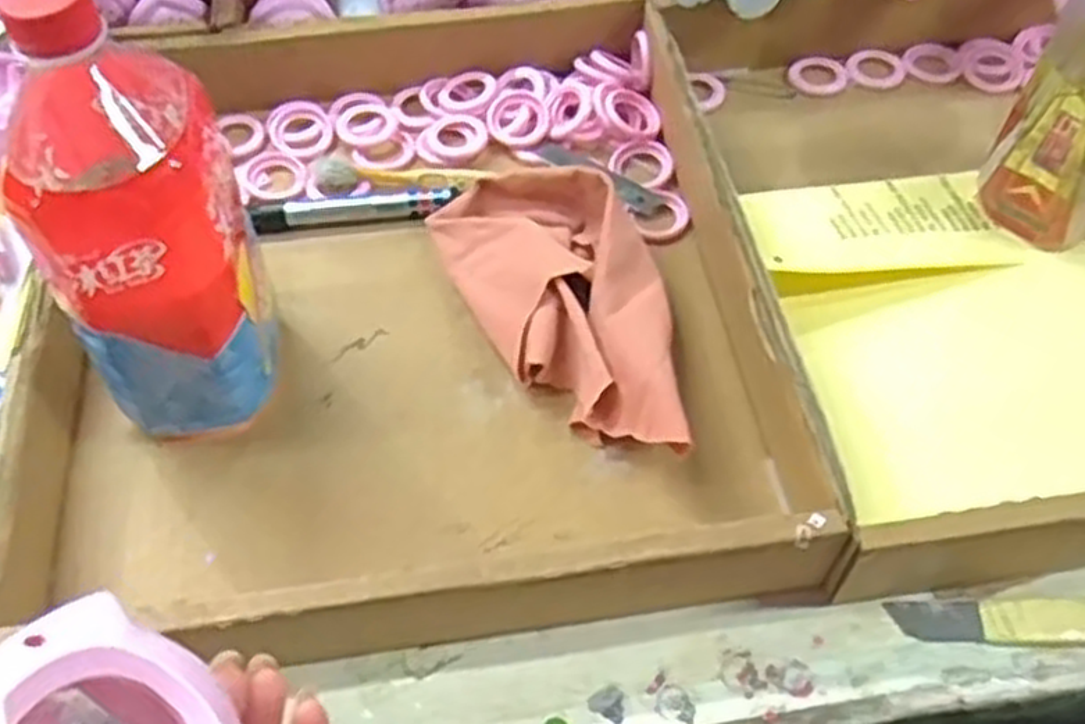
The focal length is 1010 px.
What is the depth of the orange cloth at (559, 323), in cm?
51.5
